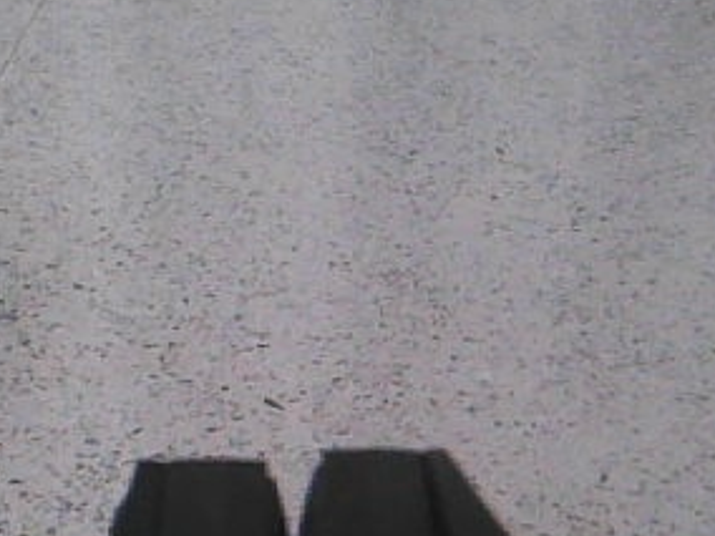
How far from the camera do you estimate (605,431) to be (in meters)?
0.35

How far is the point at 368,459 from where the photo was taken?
11.3 centimetres

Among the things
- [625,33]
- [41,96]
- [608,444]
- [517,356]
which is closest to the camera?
[608,444]

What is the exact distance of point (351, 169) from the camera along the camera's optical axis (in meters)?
0.45

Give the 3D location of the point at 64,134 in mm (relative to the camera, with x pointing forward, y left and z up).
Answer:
(457, 110, 50)

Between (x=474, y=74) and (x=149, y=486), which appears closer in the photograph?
(x=149, y=486)

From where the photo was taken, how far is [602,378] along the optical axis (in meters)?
0.36

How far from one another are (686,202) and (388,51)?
15.0 centimetres

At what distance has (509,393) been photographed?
35.5cm

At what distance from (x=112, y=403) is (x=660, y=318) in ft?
0.56

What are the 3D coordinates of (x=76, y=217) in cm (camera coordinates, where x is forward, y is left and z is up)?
(41.2, 9.5, 1.7)

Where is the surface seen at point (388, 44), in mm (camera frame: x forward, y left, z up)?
(541, -14, 98)

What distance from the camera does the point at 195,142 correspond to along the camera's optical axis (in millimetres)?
459

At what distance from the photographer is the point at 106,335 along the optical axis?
361 millimetres

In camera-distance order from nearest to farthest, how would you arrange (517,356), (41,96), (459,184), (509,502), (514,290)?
(509,502), (517,356), (514,290), (459,184), (41,96)

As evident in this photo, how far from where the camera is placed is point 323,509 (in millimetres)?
104

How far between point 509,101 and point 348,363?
0.18 metres

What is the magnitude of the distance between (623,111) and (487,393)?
7.49 inches

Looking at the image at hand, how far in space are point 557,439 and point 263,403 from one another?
0.263ft

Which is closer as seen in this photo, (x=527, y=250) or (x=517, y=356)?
(x=517, y=356)

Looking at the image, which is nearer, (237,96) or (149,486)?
(149,486)

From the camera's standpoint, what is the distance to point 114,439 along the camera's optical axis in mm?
327

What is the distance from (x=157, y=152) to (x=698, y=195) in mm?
196
